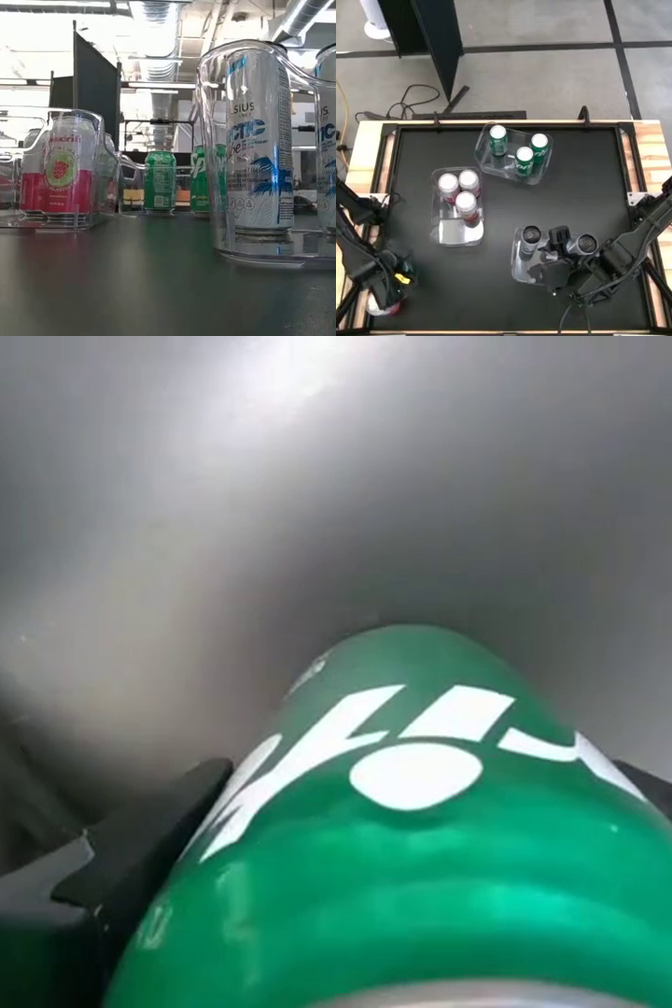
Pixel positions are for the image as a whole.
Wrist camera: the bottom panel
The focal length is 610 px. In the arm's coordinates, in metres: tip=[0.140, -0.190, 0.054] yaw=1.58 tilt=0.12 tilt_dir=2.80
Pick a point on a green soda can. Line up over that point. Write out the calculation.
Green soda can: pixel (427, 841)
Where the gripper would land: (384, 696)
Offset right in the picture ≈ -0.006 m (measured in the arm's xy plane; from this camera angle, the point appears right of the landing spot)
Offset up in the picture ≈ 0.018 m (measured in the arm's xy plane; from this camera angle, the point appears below the landing spot)
Picture right, in the arm's axes = (cos(yaw), sin(yaw)) = (cos(1.58), sin(1.58)) = (-0.009, 1.000)
Picture up, in the arm's axes = (-sin(yaw), cos(yaw)) = (-1.000, -0.009)
Move = offset right × picture right + offset up × picture up = -0.006 × (-0.009, 1.000) + 0.018 × (-1.000, -0.009) = (-0.018, -0.006) m
New position = tip + move = (0.140, -0.190) + (-0.018, -0.006) = (0.122, -0.196) m
Length of the move = √((-0.018)² + (-0.006)²) = 0.019 m
Lined up before the move (within 0.02 m)? 0.019 < 0.02, so yes
